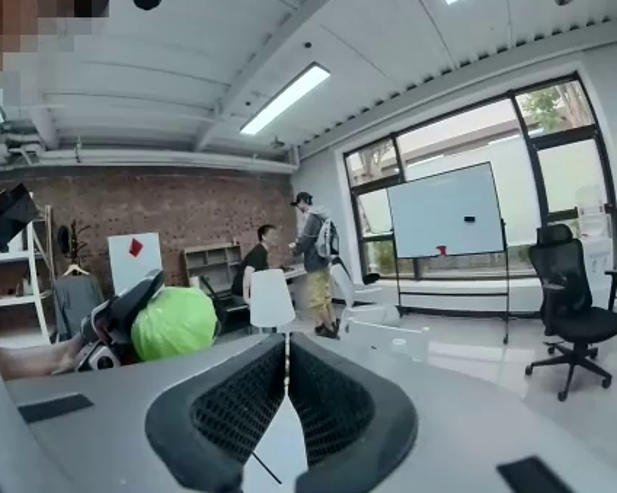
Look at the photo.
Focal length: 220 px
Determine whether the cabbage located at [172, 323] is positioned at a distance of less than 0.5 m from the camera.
Yep
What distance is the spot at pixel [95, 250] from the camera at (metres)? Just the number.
1.92
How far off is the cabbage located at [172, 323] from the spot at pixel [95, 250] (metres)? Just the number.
2.95
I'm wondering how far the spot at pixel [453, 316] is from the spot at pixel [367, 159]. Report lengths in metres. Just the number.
2.58
